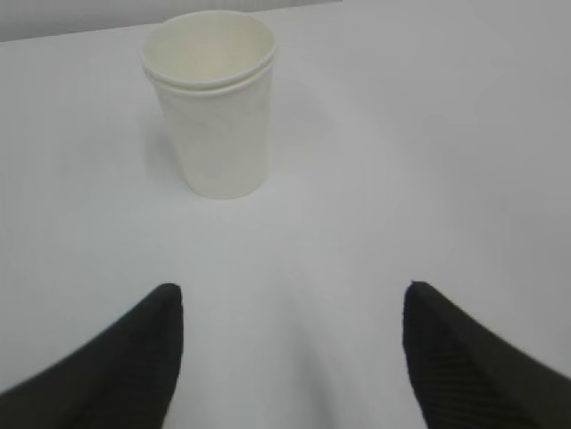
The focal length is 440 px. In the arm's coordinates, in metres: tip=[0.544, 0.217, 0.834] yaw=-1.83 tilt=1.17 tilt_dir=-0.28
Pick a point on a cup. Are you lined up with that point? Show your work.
Cup: at (216, 107)
Spot straight below the gripper: below the image
Gap right in the image ≈ -0.036 m
Gap up in the image ≈ 0.118 m
Image right, in the arm's axes = (cos(yaw), sin(yaw)) = (cos(-1.83), sin(-1.83)) = (-0.256, -0.967)
Image up, in the arm's axes = (-sin(yaw), cos(yaw)) = (0.967, -0.256)
Move = gap right * image right + gap up * image up = -0.036 * (-0.256, -0.967) + 0.118 * (0.967, -0.256) = (0.123, 0.005) m
New position = tip + move = (0.544, 0.217) + (0.123, 0.005) = (0.667, 0.222) m
Length of the move = sqrt(0.123^2 + 0.005^2) = 0.123 m
Lined up (within 0.02 m)? 0.123 >= 0.02, so no
